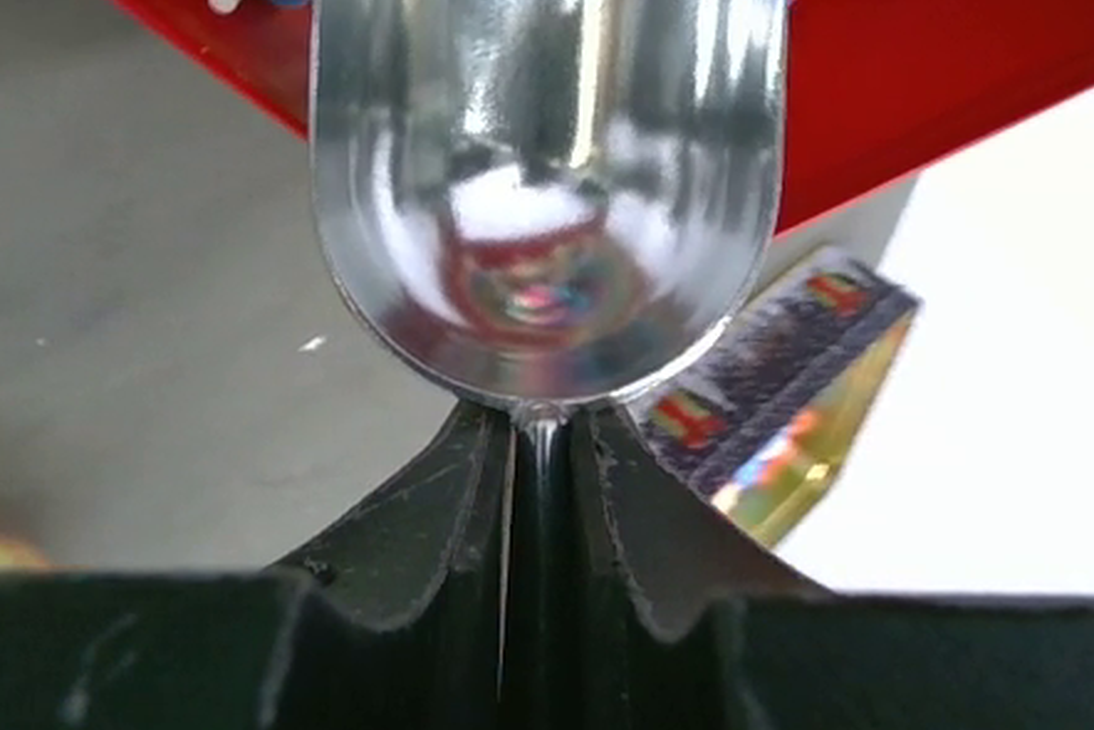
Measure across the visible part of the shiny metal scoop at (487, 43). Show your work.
Actual span ≈ 5.7 cm
Edge pixels: (314, 40), (782, 49)
Span in the image = √((782 - 314)² + (49 - 40)²) = 468 px
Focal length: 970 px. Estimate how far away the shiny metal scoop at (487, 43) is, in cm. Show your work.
Depth = focal length · actual span / span in the image = 970 · 5.7 / 468 = 11.8 cm
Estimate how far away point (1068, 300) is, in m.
0.524
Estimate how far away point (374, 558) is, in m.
0.079
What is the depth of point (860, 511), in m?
0.698
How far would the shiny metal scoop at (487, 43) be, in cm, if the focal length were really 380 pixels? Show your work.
Depth = focal length · actual span / span in the image = 380 · 5.7 / 468 = 4.6 cm
